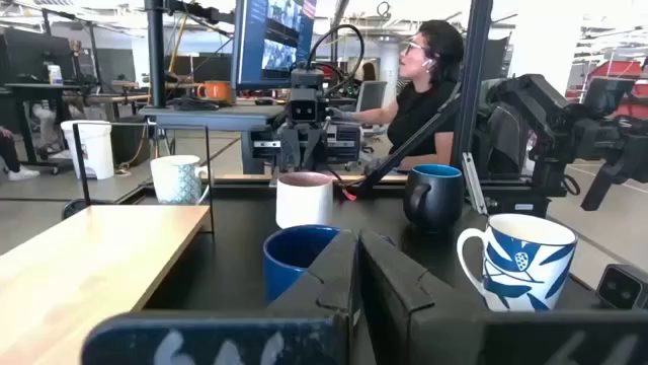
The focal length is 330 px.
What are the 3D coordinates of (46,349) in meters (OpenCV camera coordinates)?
(-0.221, 0.129, 0.256)

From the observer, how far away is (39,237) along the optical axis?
1.410ft

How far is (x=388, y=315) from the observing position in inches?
2.82

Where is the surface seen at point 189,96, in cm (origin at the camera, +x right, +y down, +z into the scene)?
(-49.8, -32.2, 118.7)

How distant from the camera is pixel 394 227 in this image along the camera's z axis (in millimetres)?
607

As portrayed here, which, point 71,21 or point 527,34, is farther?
point 71,21

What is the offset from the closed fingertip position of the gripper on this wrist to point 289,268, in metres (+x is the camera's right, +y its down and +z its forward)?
(-0.044, 0.055, 0.185)

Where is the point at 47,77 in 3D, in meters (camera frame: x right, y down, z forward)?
(-2.996, -1.156, 3.474)

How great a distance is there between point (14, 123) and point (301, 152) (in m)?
4.34

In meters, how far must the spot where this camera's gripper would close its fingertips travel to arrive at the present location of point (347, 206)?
0.59

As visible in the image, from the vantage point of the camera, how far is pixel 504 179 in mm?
736

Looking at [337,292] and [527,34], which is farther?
[527,34]

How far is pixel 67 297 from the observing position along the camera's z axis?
0.31 metres

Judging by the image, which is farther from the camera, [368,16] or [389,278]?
[368,16]

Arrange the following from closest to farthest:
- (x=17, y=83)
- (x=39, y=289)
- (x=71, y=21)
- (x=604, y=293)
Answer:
(x=39, y=289) → (x=604, y=293) → (x=17, y=83) → (x=71, y=21)

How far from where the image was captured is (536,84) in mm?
650

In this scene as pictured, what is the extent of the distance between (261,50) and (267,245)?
35.22 inches

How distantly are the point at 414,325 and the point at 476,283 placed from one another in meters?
0.42

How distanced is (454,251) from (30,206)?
361.2 centimetres

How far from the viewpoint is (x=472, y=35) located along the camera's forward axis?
669 millimetres

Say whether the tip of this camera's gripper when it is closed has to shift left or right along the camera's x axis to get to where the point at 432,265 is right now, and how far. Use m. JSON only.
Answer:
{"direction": "right", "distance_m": 0.147}

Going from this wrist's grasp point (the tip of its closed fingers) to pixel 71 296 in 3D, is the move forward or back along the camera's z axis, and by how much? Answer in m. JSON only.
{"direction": "forward", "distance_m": 0.206}

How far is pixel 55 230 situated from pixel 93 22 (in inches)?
200.48

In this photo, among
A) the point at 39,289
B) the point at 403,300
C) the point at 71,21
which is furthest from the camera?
the point at 71,21

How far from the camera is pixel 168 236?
441 millimetres

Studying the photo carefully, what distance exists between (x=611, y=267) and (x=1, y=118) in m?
4.75

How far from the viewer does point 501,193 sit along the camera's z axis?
69.7 cm
